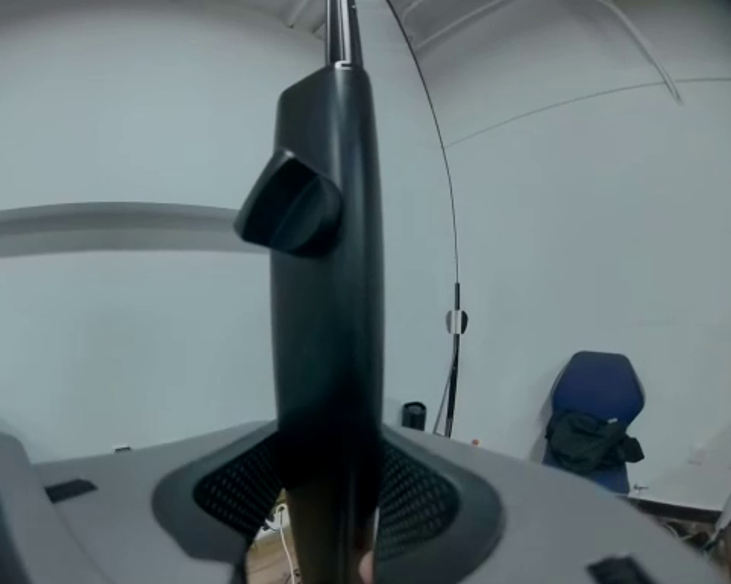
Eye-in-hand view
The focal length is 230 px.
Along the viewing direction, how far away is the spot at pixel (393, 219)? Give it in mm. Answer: 1550 mm.
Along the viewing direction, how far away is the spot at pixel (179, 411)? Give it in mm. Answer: 751 mm.
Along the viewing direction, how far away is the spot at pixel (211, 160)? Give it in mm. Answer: 780 mm.
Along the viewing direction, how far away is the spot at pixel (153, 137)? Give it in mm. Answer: 605 mm.
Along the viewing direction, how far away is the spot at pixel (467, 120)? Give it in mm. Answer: 1326 mm.
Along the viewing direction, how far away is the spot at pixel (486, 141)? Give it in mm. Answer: 1265 mm.
